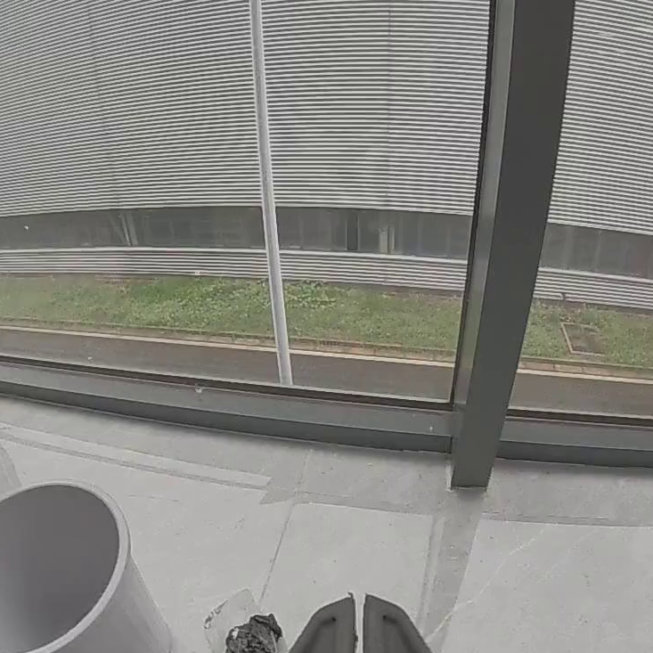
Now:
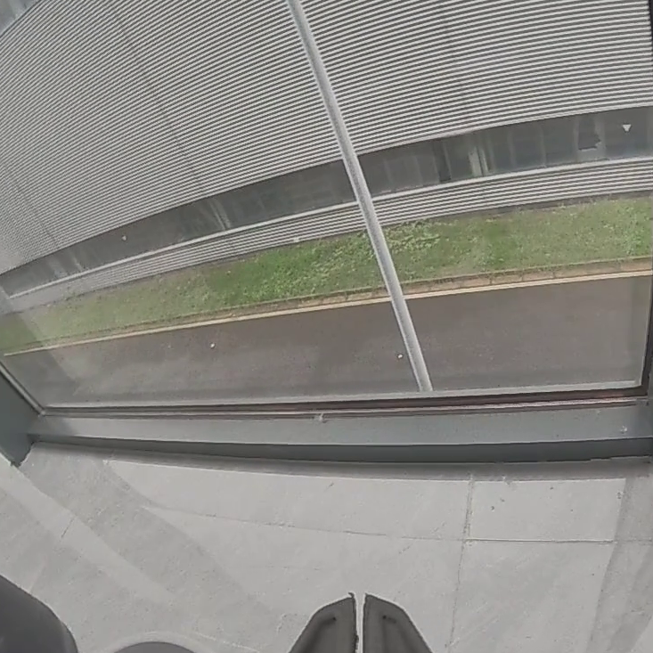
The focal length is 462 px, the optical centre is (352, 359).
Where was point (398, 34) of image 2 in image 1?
[319, 120]
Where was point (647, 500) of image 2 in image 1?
[440, 481]
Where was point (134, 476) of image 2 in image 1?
[24, 418]
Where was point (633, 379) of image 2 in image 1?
[446, 396]
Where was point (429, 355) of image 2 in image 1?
[293, 351]
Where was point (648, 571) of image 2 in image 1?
[433, 528]
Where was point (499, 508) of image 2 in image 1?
[326, 473]
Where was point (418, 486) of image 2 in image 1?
[267, 452]
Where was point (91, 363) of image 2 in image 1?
[9, 312]
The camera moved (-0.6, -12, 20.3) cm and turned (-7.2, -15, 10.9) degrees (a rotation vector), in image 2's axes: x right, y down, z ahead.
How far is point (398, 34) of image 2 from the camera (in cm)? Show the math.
In image 1: (319, 120)
Lens distortion: too large to triangulate
Depth by eye: about 39.3 cm
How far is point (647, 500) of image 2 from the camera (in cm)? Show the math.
In image 1: (440, 481)
Lens distortion: too large to triangulate
Depth by eye: about 53.6 cm
